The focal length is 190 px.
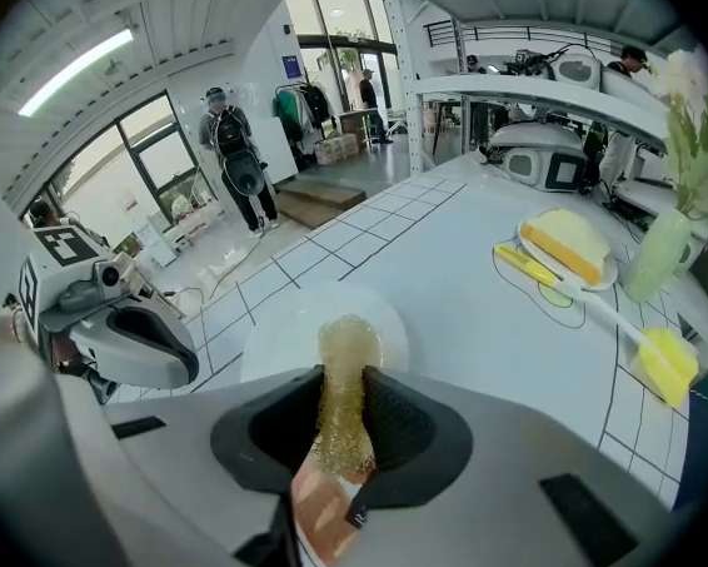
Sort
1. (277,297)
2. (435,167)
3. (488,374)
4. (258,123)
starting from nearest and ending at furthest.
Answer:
(488,374), (277,297), (435,167), (258,123)

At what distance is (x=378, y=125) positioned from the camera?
10.227ft

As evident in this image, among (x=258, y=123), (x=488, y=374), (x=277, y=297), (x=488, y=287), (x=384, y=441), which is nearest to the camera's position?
(x=384, y=441)

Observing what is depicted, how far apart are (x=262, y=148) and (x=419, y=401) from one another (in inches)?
134.08

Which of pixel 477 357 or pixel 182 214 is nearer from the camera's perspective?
pixel 477 357

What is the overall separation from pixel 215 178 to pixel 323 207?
81.03 inches

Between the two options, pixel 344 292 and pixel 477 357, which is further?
pixel 344 292

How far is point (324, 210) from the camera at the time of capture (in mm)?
1978

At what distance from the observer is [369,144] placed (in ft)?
10.990

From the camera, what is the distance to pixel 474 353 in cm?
13.8

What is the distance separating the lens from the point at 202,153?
2.068 meters

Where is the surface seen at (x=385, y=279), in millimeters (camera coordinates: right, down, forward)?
(36, -4, 211)

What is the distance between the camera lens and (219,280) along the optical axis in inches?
66.08

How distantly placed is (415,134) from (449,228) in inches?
23.78

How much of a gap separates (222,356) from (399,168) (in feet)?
8.364

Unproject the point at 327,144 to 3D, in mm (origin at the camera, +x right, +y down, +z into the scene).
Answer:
(-419, -2263, 2624)

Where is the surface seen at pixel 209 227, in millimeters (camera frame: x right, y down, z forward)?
(-2402, -927, 2581)

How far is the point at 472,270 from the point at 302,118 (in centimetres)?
370.3

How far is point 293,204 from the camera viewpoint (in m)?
2.313

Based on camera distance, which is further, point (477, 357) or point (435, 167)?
point (435, 167)

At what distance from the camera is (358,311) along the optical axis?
18.2 centimetres

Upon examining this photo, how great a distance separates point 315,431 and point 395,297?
13.8 cm

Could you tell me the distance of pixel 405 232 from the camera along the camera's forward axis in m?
0.268
